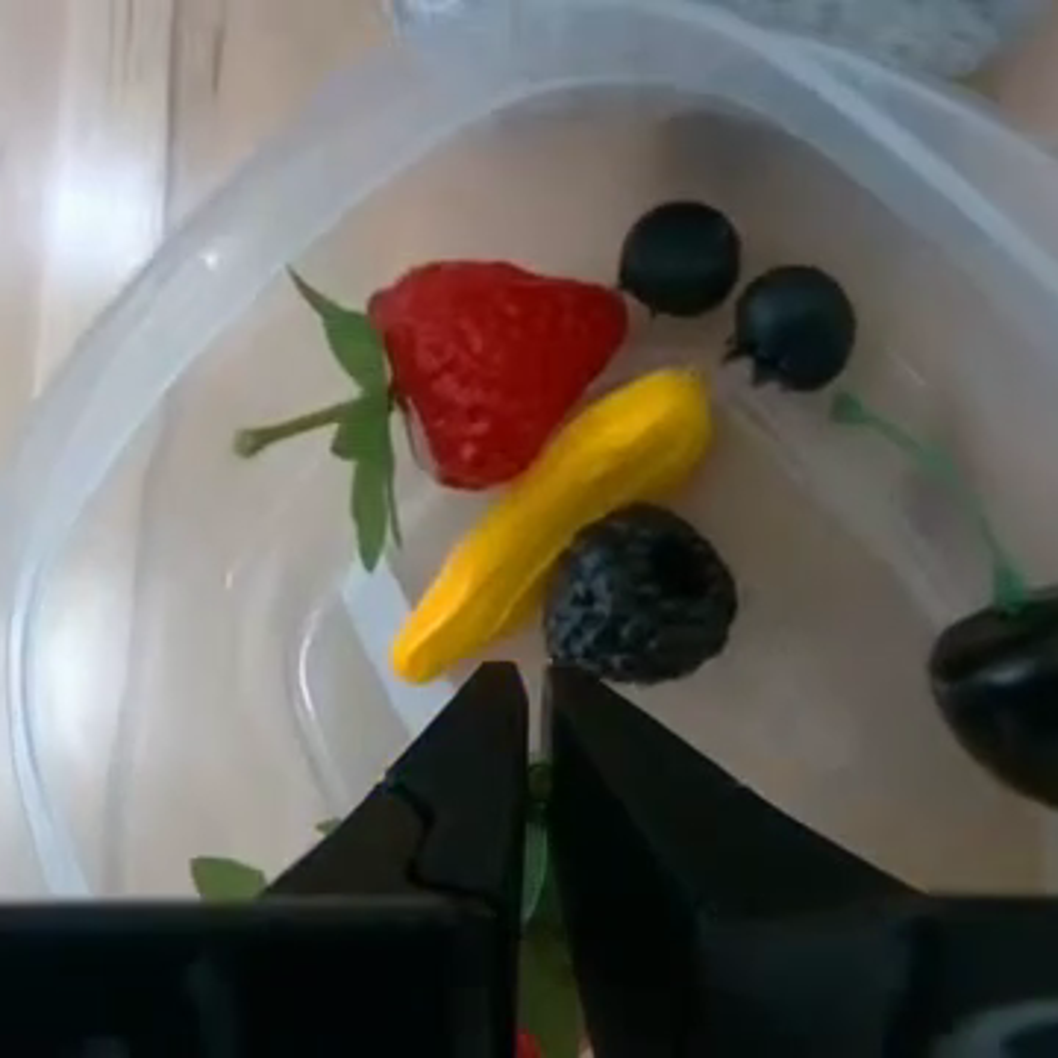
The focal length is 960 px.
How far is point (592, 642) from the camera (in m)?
0.12
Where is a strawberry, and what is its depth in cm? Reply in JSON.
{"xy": [483, 342], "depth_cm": 11.6}
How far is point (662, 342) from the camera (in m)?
0.14
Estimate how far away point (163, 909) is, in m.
0.04
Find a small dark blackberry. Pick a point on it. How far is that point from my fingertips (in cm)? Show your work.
Where the fingertips would meet: at (531, 704), depth ≈ 11.0 cm
Small dark blackberry: at (642, 598), depth ≈ 11.9 cm
Forward = object depth - fingertip depth = 11.9 - 11.0 = 0.9 cm
Right of the fingertips ≈ 1.5 cm
Down from the fingertips ≈ -1.2 cm
Distance = √(forward² + right² + down²) = √(0.9² + 1.5² + (-1.2)²) = 2.1 cm
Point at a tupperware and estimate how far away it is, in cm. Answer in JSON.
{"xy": [177, 715], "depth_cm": 19.6}
